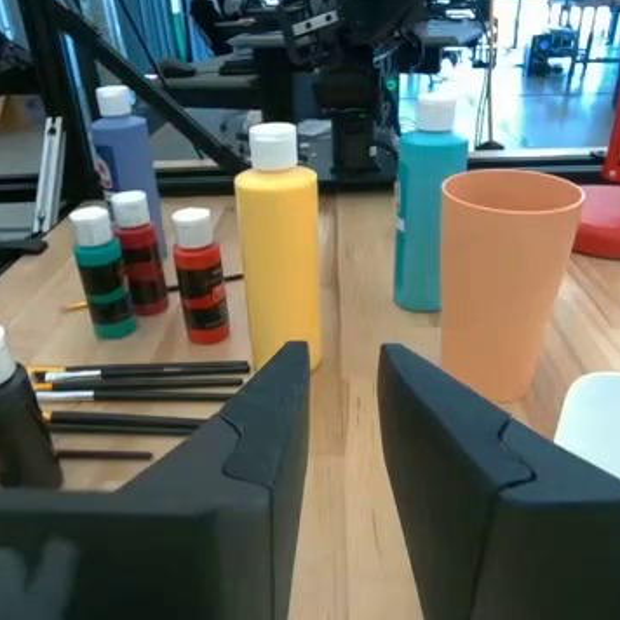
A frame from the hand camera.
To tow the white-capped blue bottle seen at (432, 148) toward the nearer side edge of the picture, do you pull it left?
No.
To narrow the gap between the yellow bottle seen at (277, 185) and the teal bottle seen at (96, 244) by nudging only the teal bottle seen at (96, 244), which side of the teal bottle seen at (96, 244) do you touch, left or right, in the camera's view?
Left.
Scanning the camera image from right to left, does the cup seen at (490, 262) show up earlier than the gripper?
Yes.
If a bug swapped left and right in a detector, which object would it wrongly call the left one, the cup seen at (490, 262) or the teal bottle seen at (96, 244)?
The cup.
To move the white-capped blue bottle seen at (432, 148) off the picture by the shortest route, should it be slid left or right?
Right.
